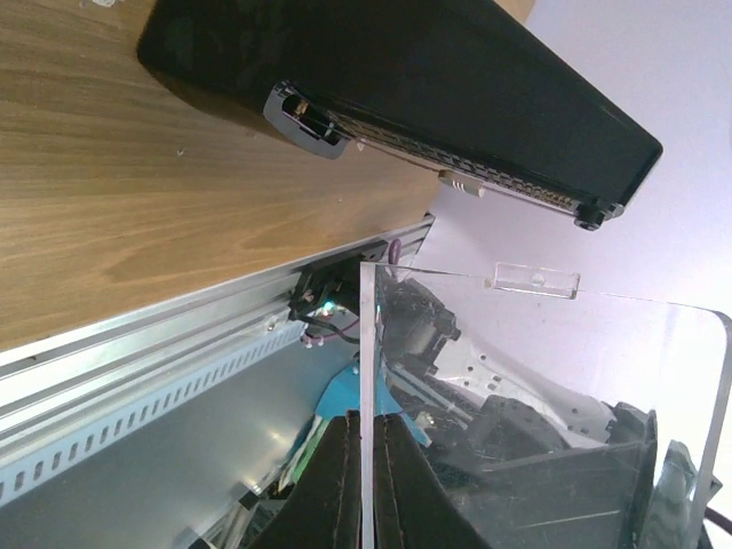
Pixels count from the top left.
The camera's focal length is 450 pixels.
Query: What's the distance from my viewpoint to the spot at pixel (297, 277) (millimeters)? Number only.
Result: 457
Query: The spot at pixel (686, 105) is how far from the camera (millimeters)? Number only.
Result: 597
Query: Determine whether the spot at pixel (611, 82) or the spot at pixel (106, 61) is closer to the camera.
Result: spot at pixel (106, 61)
Query: Looking at this photo, what's the depth of the spot at pixel (31, 263) (millimeters)? Number only.
Result: 200
Query: What is the distance between the camera and the spot at pixel (667, 86) (millimeters)? Number only.
Result: 602
Query: How far is the spot at pixel (209, 435) from me, looking through this camera (millimeters)? Number only.
Result: 491
